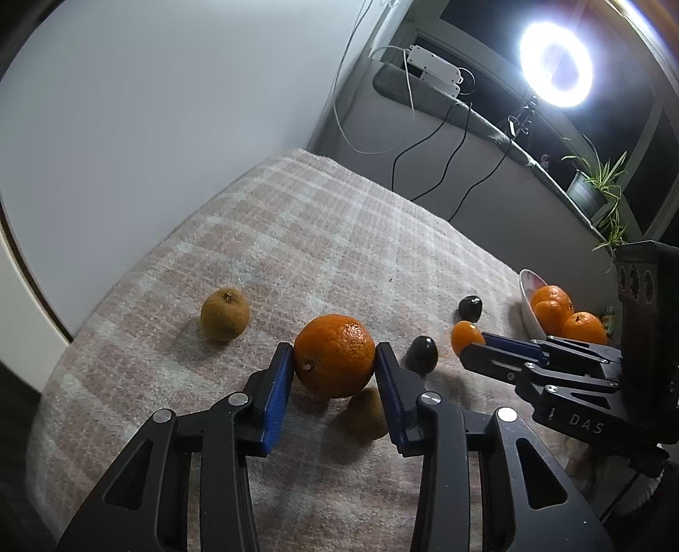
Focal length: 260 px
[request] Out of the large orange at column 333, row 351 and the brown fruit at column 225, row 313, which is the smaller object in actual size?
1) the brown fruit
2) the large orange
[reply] 1
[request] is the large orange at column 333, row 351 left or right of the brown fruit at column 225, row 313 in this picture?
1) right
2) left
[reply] 1
